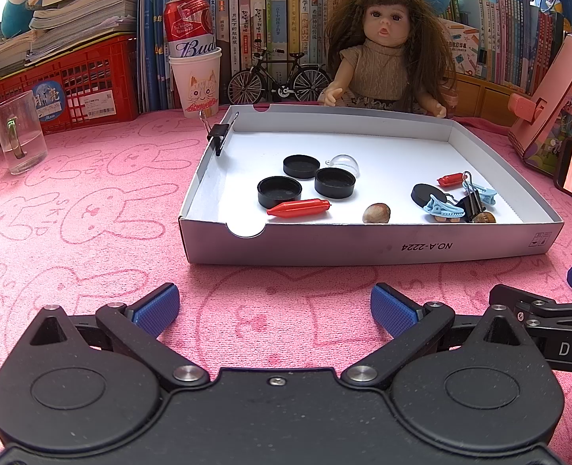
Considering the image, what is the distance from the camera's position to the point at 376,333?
0.465 ft

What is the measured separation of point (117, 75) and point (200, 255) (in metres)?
0.38

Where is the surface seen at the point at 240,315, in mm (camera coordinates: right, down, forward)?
(-23, 44, 150)

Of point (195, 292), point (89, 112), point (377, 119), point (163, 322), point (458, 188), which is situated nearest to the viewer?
point (163, 322)

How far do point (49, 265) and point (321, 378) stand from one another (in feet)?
0.67

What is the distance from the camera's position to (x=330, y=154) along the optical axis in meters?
0.30

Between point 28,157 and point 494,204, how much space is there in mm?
553

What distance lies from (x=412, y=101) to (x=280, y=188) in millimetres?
274

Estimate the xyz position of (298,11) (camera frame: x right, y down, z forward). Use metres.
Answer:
(0.023, -0.358, 0.383)

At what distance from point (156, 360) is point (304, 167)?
22.5 centimetres

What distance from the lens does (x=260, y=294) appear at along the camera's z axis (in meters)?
0.16

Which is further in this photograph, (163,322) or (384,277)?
(384,277)

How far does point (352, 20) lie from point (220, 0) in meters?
0.21

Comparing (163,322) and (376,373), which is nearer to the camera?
(376,373)

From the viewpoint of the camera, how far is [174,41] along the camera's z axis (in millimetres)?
312

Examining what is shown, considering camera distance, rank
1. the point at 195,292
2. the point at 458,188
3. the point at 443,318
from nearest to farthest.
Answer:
the point at 443,318, the point at 195,292, the point at 458,188

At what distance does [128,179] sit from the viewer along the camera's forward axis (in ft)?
0.83

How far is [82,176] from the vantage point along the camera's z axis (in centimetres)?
26.1

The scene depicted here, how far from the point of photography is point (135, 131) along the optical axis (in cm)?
36.5

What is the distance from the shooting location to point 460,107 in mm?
442

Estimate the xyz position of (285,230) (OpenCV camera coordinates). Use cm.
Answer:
(-0.1, -0.1, 15.5)

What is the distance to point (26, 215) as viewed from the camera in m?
0.20

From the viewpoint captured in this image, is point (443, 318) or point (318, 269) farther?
point (318, 269)
